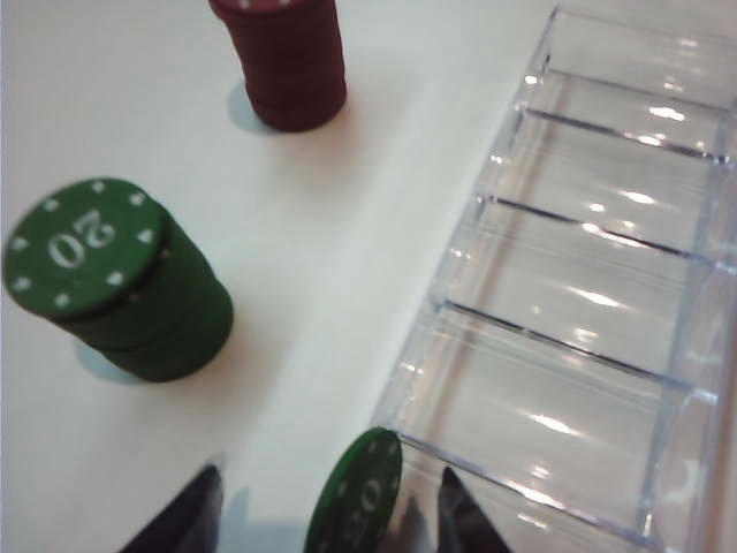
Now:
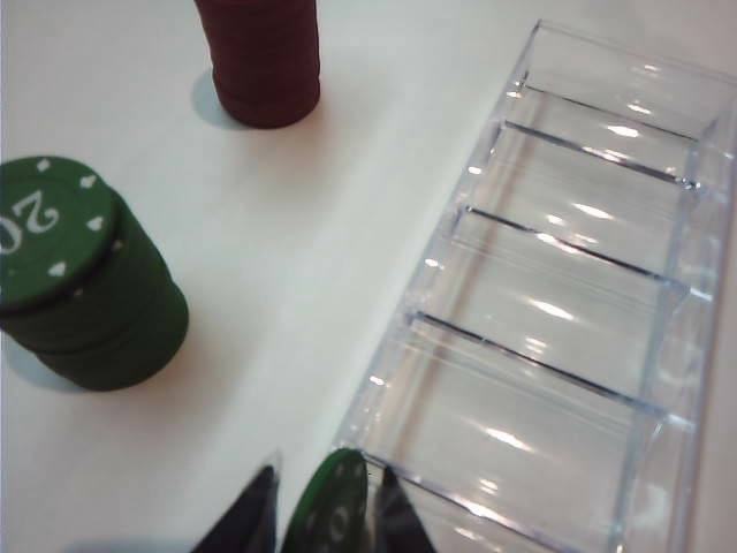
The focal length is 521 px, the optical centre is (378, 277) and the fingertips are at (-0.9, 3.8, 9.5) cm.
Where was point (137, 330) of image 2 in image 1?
[187, 326]
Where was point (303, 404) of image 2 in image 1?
[340, 390]
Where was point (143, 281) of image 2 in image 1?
[189, 284]
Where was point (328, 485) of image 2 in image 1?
[361, 459]
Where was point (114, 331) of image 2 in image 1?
[166, 329]
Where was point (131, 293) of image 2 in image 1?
[180, 295]
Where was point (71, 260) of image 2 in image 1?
[126, 270]
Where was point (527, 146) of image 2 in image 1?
[551, 131]
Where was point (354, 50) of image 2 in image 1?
[375, 49]
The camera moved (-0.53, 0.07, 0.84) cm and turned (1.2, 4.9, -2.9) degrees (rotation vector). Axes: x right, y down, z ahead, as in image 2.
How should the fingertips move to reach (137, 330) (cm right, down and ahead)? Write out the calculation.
Match in image 1: (187, 326)
Lens distortion: small
With the camera's turn undone = (187, 326) rotated by (-1.2, -4.9, 2.9) degrees = (132, 328)
Shift in x = 132 - 137 = -5 px, too small to triangulate
Depth by eye ≈ 13.0 cm
Right of the camera = (x - centre x) · depth / focal length = (137 - 378) · 13.0 / 521 = -6.0 cm
Down from the camera = (y - centre y) · depth / focal length = (330 - 277) · 13.0 / 521 = 1.3 cm
Offset = (right, down, depth) - fingertips = (-6.0, 1.3, 13.0) - (-0.9, 3.8, 9.5) = (-5.1, -2.5, 3.5) cm
Between the fingers? no
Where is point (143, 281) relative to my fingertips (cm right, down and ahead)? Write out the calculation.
Match in image 1: (189, 284)
Lens distortion: small
With the camera's turn undone = (189, 284) rotated by (-1.2, -4.9, 2.9) degrees = (136, 284)
Shift in x = 136 - 143 = -7 px, too small to triangulate
Depth by eye ≈ 12.5 cm
Right of the camera = (x - centre x) · depth / focal length = (143 - 378) · 12.5 / 521 = -5.6 cm
Down from the camera = (y - centre y) · depth / focal length = (281 - 277) · 12.5 / 521 = 0.1 cm
Offset = (right, down, depth) - fingertips = (-5.6, 0.1, 12.5) - (-0.9, 3.8, 9.5) = (-4.7, -3.7, 3.0) cm
Between the fingers? no
